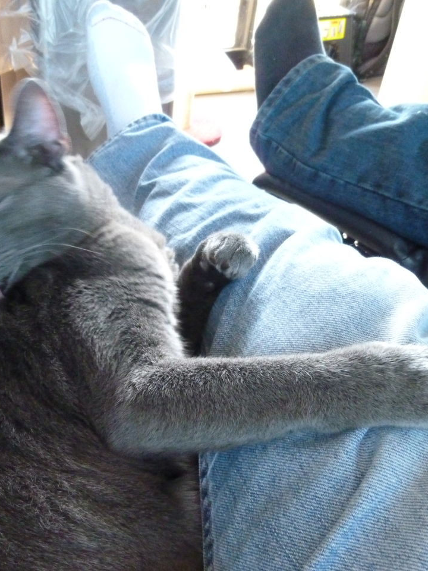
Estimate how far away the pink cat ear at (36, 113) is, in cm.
41.0
